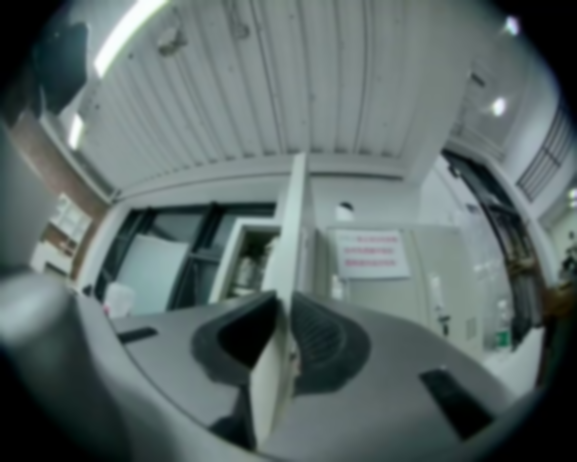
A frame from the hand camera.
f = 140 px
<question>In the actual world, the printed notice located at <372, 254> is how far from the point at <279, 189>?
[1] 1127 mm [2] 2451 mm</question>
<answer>[1]</answer>
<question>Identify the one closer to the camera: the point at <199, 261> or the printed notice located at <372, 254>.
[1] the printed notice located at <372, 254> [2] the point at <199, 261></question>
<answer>[1]</answer>
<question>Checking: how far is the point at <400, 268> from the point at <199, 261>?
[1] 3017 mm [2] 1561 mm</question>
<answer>[2]</answer>
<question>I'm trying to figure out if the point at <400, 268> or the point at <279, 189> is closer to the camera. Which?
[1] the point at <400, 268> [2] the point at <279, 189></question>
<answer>[1]</answer>
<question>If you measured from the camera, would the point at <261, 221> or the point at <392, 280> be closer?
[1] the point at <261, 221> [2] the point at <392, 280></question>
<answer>[2]</answer>
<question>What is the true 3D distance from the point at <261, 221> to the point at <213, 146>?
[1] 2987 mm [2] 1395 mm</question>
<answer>[2]</answer>
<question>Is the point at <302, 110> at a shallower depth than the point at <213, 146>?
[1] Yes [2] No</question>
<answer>[1]</answer>
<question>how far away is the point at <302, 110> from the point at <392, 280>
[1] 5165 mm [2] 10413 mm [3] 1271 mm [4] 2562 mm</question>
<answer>[3]</answer>
